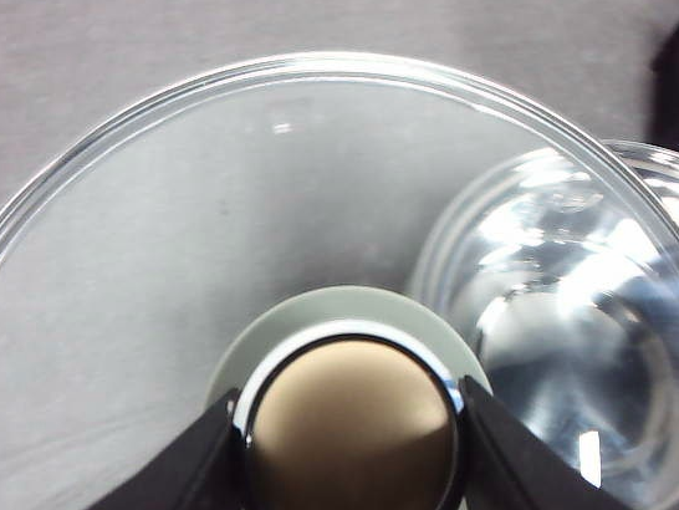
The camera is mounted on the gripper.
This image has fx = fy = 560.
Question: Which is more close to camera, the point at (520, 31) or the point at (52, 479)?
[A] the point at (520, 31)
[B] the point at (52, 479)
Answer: [B] the point at (52, 479)

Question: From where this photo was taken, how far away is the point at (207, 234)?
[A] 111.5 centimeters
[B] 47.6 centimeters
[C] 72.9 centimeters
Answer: [B] 47.6 centimeters

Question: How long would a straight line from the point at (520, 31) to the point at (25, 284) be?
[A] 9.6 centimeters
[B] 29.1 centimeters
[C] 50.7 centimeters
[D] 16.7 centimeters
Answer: [C] 50.7 centimeters

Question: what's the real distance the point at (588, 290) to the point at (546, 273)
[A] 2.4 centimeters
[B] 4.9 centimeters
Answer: [B] 4.9 centimeters

